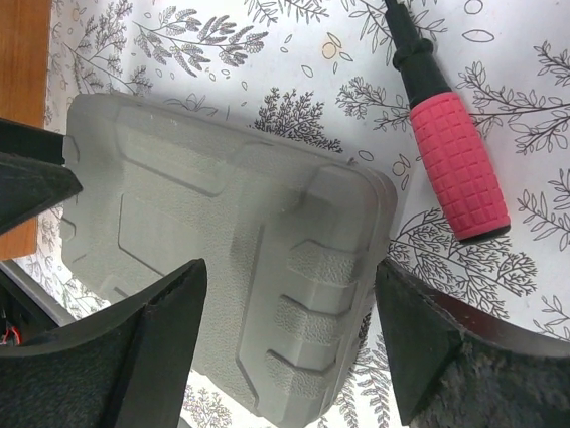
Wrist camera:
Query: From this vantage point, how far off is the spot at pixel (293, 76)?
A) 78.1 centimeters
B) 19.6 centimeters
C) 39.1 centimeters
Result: B)
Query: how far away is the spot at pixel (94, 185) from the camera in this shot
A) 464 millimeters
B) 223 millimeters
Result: B)
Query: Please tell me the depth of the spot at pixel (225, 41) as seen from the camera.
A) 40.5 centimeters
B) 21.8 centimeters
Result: B)
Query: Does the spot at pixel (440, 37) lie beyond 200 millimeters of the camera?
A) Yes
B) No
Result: B)
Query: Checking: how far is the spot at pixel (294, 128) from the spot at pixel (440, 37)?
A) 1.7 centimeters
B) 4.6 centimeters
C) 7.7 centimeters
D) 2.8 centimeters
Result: C)
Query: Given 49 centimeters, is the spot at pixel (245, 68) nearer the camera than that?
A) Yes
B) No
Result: A)
